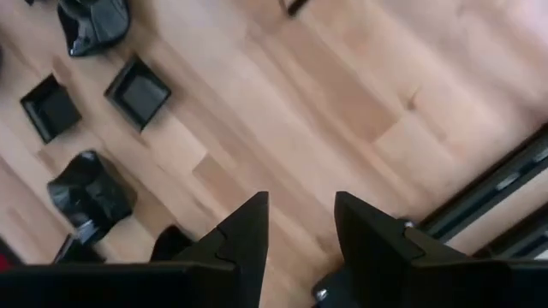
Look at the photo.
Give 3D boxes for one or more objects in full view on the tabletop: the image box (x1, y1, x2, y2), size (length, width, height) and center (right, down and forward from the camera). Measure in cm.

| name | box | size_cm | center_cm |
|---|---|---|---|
| crumpled black plastic bag | [47, 151, 134, 245] | [8.8, 7.8, 3.9] | [-20.3, 4.6, 32.5] |

